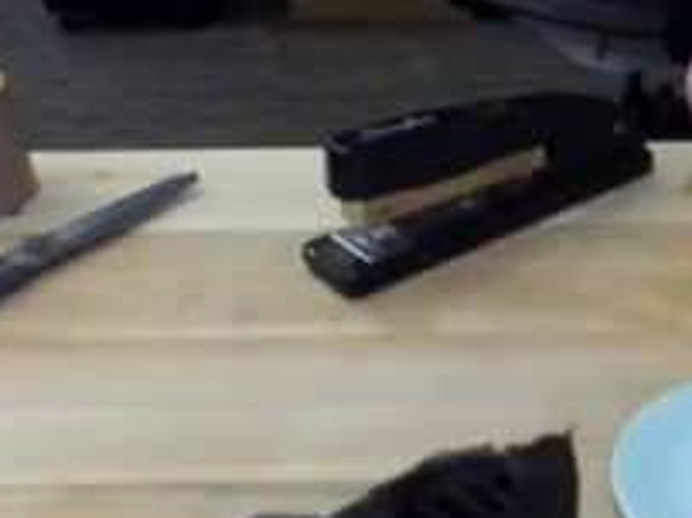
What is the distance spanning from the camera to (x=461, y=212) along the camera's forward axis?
58.0 cm

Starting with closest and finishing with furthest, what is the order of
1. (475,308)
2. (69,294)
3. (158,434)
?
(158,434) → (475,308) → (69,294)

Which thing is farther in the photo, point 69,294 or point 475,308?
point 69,294

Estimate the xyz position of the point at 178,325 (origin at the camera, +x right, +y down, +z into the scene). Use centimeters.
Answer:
(-6.9, 2.9, 54.9)

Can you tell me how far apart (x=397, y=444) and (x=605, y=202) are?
7.96 inches

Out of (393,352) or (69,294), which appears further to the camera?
(69,294)

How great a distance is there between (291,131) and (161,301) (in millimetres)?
2175

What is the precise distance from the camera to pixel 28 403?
51.2cm

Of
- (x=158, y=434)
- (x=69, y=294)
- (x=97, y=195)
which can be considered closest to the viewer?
(x=158, y=434)

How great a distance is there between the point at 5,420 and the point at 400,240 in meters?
0.178

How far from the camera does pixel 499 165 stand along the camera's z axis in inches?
22.76

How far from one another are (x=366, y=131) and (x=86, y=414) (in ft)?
0.538

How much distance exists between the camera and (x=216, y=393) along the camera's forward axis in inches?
19.75

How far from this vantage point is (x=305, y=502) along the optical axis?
0.441m

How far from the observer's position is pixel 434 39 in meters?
3.101

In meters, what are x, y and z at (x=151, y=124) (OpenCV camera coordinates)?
(-0.401, -0.282, 2.822)

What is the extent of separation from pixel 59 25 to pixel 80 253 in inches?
113.22

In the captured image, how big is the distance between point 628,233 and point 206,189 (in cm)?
21.7

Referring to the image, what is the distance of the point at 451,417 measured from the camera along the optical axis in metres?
0.470

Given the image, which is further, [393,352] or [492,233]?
[492,233]

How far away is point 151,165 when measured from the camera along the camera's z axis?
0.683m

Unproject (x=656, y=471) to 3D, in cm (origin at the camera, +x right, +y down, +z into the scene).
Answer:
(10.9, 7.5, 42.3)

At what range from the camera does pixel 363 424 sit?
47.5 cm
